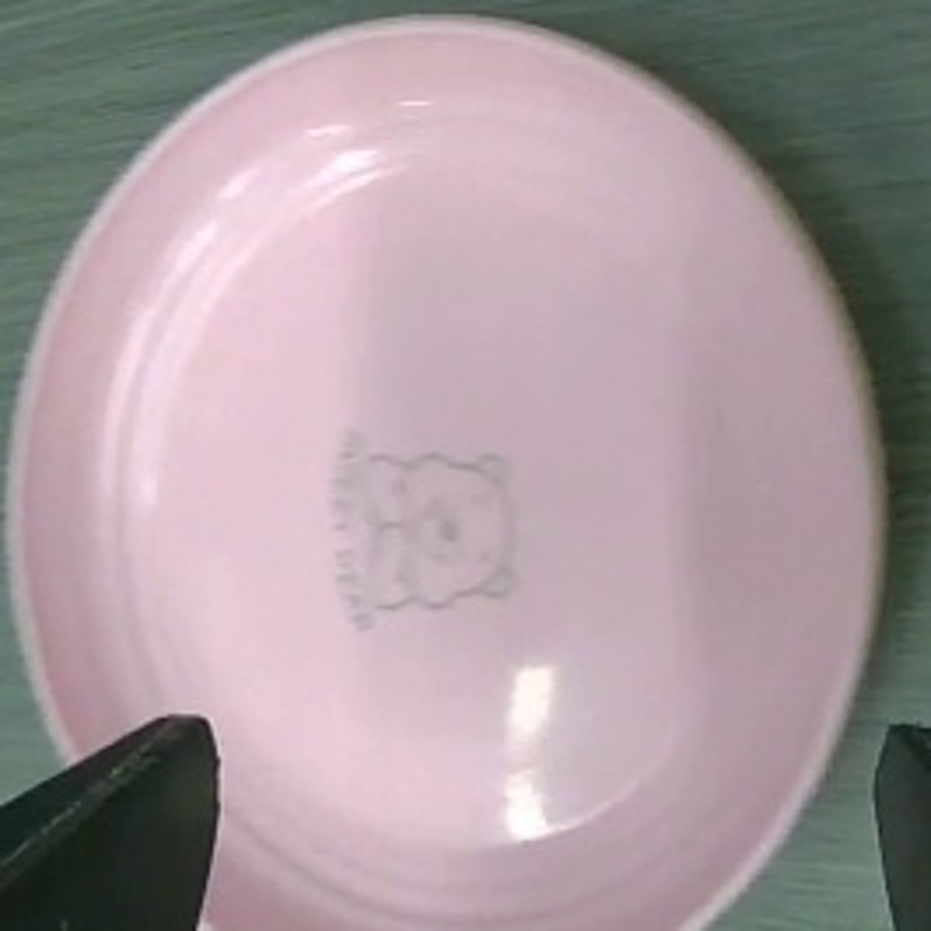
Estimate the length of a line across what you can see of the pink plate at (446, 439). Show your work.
True size ≈ 19.2 cm
Edge pixels: (161, 136), (741, 886)
Size in the image = √((741 − 161)² + (886 − 136)²) = 948 px
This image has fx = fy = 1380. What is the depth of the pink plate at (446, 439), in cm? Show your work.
Distance = focal length × true size ÷ size in the image = 1380 × 19.2 ÷ 948 = 27.9 cm
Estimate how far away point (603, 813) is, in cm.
28.1
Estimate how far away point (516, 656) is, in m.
0.288
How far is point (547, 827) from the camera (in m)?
0.288
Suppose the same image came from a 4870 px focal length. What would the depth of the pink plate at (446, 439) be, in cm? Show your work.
Distance = focal length × true size ÷ size in the image = 4870 × 19.2 ÷ 948 = 98.6 cm
